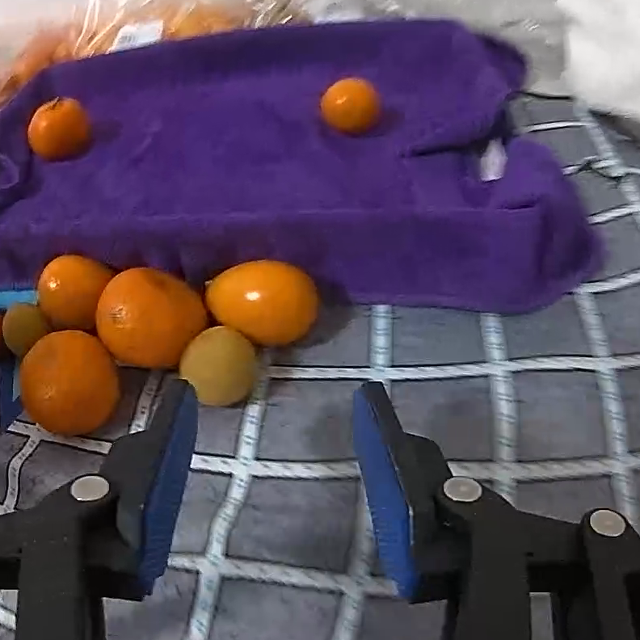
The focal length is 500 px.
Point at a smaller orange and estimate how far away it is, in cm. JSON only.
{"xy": [58, 128], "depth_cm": 29.0}
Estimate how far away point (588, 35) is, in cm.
24.7
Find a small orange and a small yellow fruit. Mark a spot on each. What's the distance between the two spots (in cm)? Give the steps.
Small orange: at (350, 106), depth ≈ 25.3 cm
Small yellow fruit: at (220, 361), depth ≈ 16.7 cm
Gap in the image plane ≈ 13.2 cm
Depth gap = 25.3 - 16.7 = 8.6 cm
Total distance = √(gap in the image plane² + depth gap²) = √(13.2² + 8.6²) = 15.8 cm
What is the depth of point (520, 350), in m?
0.165
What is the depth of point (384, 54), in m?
0.308
